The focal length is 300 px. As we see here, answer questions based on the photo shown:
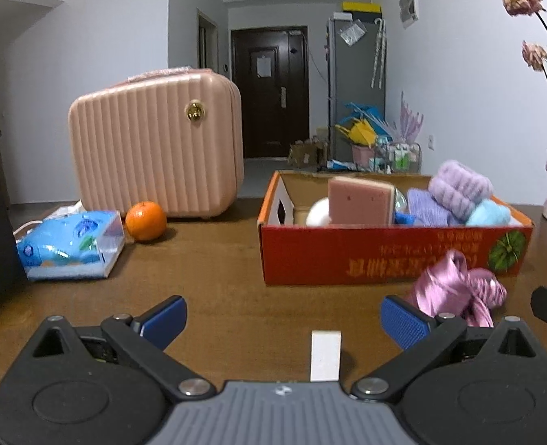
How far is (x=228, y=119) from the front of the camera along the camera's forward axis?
44.3 centimetres

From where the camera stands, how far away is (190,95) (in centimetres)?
40.8

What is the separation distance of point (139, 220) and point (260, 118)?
444.2 centimetres

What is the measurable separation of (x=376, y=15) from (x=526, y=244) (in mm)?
3074

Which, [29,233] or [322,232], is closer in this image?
[322,232]

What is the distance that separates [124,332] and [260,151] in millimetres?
4829

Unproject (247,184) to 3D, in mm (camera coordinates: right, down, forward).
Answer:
(-305, -435, 3487)

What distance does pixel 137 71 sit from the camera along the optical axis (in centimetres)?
234.2

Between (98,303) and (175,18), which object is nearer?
(98,303)

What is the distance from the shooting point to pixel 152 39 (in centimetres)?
222.4

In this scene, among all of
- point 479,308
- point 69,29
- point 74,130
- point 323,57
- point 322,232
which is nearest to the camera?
point 479,308

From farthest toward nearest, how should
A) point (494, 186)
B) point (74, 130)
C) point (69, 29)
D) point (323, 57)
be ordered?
point (323, 57) > point (69, 29) > point (494, 186) > point (74, 130)

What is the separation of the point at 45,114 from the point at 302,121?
3.61m

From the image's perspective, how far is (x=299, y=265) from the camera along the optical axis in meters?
0.30

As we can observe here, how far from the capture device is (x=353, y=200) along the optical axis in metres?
0.31

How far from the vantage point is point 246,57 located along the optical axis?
418.3cm

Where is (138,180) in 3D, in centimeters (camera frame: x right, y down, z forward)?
(-22.1, -6.9, 46.2)

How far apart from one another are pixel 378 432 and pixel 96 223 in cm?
39.3

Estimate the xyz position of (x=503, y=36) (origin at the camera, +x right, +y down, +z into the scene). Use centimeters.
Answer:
(87.1, -71.8, 74.5)

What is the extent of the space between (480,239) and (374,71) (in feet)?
9.37

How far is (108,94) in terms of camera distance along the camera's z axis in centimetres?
41.1

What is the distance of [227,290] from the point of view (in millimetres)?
316

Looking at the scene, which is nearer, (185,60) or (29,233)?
(29,233)
